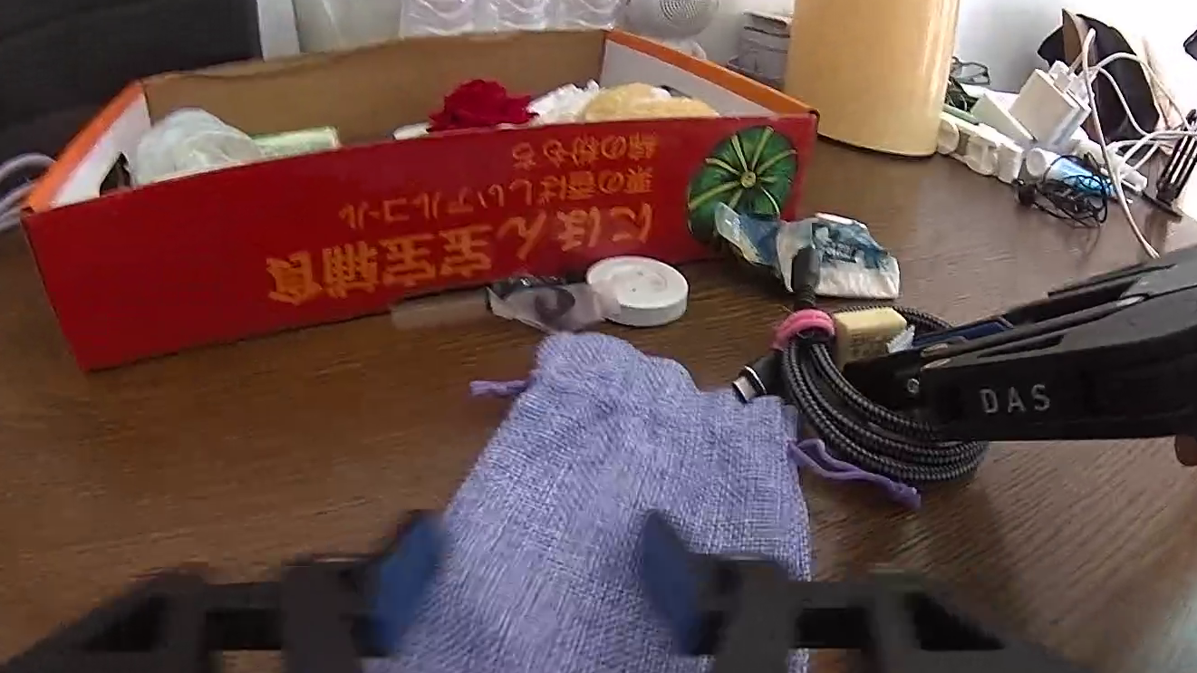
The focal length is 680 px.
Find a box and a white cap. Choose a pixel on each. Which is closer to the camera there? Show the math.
Box: pixel (217, 255), depth ≈ 21.8 cm
White cap: pixel (650, 293), depth ≈ 25.9 cm
Depths: 21.8 < 25.9
Answer: box
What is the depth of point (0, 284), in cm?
28.4
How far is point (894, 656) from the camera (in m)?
0.067
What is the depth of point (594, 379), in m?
0.205
